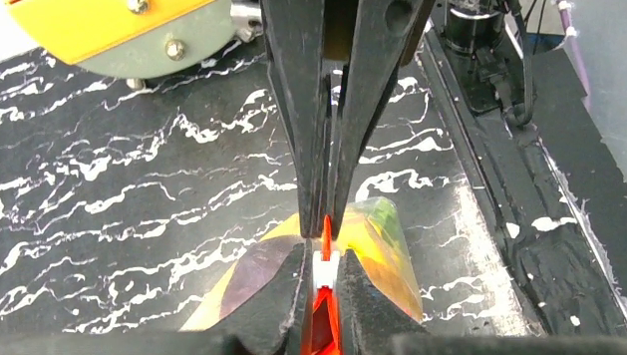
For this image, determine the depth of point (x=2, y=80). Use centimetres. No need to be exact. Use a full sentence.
Point (x=2, y=80) has a depth from the camera of 65 centimetres.
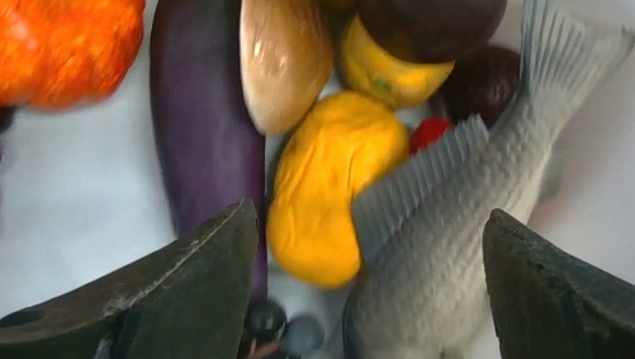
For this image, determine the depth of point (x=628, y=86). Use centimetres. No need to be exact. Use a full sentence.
Point (x=628, y=86) has a depth from the camera of 21 centimetres.
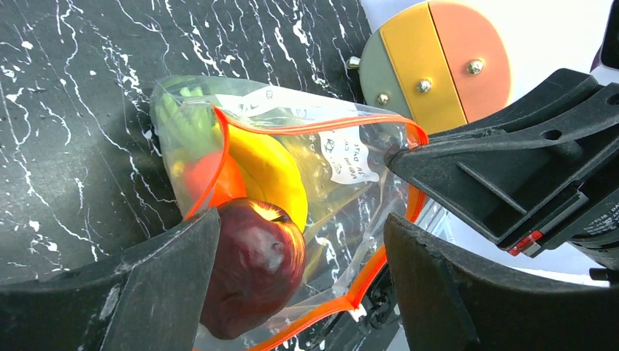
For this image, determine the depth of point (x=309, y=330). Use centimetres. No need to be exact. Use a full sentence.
Point (x=309, y=330) has a depth from the camera of 45 centimetres.
